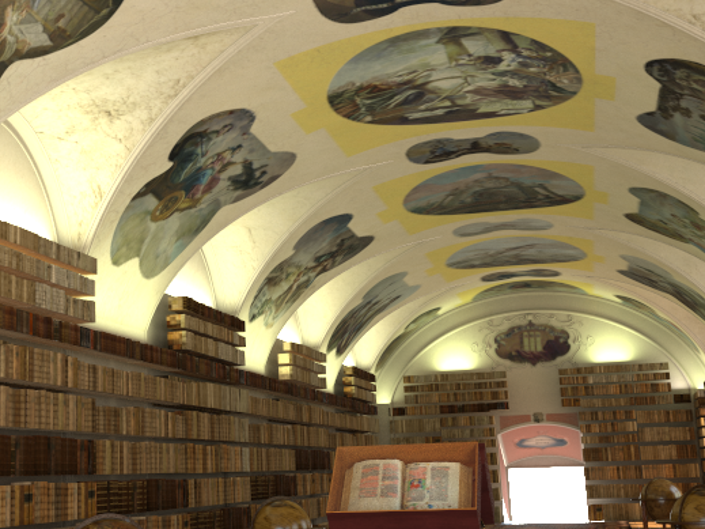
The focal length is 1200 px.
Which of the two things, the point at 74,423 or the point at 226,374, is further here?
the point at 226,374

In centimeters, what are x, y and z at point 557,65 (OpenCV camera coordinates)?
(293, -285, 1748)

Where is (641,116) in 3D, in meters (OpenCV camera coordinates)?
(4.45, -2.30, 18.99)

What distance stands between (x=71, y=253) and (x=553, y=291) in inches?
1074

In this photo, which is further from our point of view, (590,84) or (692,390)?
(692,390)

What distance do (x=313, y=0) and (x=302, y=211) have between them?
9.17 metres

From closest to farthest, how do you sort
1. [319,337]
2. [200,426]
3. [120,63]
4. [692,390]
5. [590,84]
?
[120,63]
[590,84]
[200,426]
[319,337]
[692,390]

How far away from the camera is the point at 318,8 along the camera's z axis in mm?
14930

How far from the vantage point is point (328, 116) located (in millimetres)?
18993

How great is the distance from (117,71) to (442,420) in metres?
27.0

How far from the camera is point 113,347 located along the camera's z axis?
1732 centimetres

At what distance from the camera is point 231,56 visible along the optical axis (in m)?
15.5

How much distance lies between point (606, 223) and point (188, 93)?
14.8 metres

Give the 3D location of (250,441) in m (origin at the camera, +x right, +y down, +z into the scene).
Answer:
(-2.05, 3.54, 24.30)

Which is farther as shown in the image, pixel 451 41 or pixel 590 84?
pixel 590 84

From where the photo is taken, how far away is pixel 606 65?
17076mm

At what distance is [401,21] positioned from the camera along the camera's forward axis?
51.8ft

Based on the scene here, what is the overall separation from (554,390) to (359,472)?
3094 centimetres

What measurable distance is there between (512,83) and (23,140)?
24.3 ft

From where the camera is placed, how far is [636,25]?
1519 cm

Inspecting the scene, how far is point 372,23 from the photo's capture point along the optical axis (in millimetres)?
15747

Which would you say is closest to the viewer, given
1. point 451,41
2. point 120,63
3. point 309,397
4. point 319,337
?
point 120,63

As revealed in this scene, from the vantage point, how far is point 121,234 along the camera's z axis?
58.8ft
